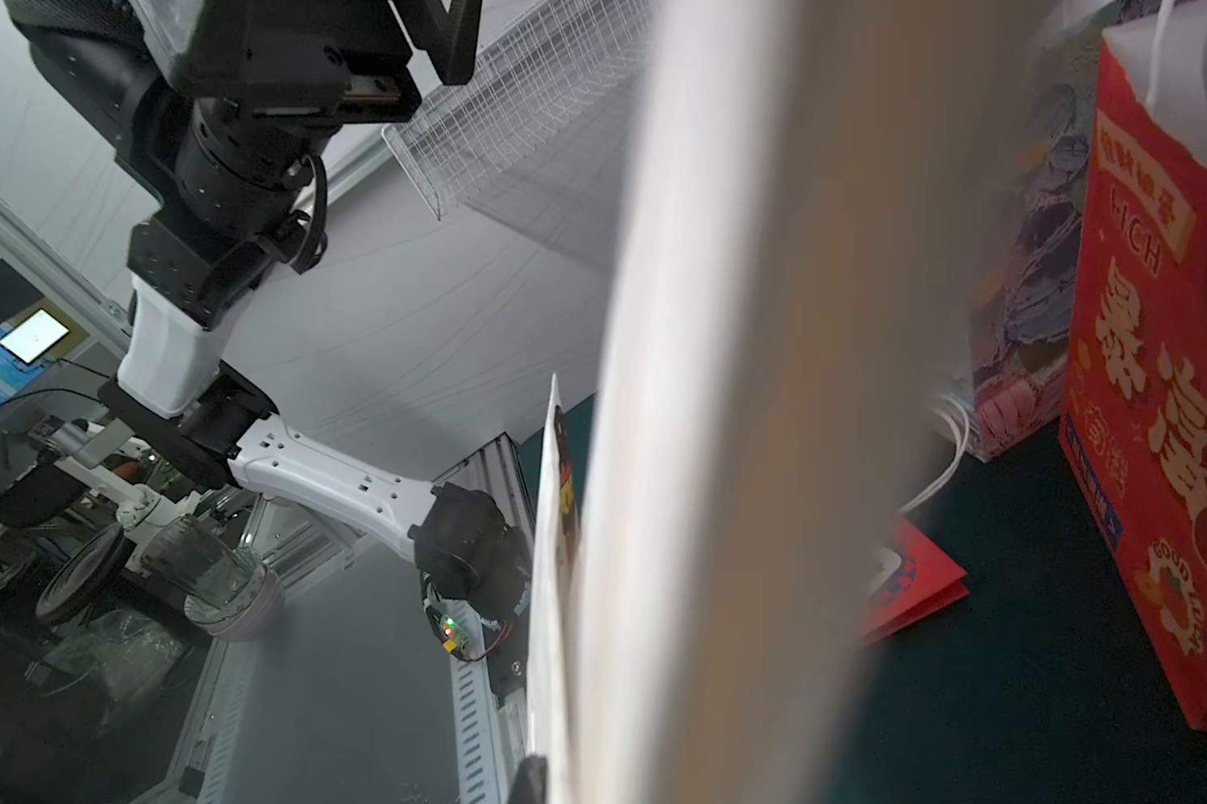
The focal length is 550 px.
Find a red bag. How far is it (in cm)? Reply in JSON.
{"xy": [1189, 379], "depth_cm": 24.5}
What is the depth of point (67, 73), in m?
0.284
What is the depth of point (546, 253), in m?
0.724
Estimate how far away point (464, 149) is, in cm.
63.1
